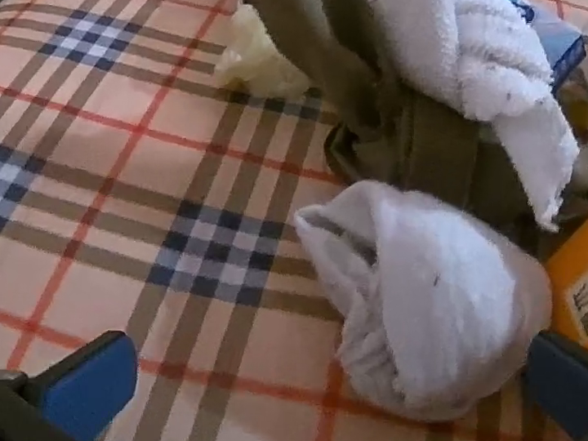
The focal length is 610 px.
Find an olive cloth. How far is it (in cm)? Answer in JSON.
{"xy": [403, 139], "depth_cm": 20.2}
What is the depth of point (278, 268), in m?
0.208
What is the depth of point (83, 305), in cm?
18.6
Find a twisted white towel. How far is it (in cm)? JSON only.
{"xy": [468, 41], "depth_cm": 19.0}
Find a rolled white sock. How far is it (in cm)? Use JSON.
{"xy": [419, 294], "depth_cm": 15.5}
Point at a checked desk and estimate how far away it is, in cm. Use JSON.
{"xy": [11, 163], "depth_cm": 21.8}
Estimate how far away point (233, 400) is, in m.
0.170
